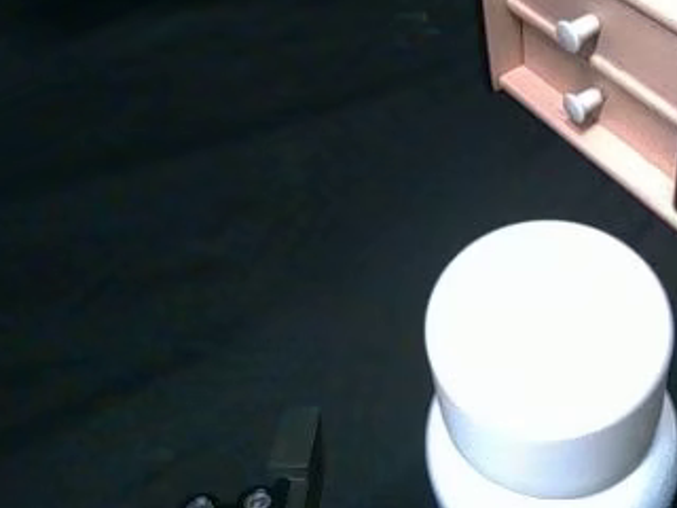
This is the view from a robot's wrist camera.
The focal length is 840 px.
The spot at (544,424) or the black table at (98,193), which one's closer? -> The spot at (544,424).
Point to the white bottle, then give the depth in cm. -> (555,358), 11.5 cm
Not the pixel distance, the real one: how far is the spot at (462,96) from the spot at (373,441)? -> 16.6 cm.
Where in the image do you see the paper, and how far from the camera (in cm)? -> Not in view.
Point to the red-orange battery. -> Red-orange battery not found.
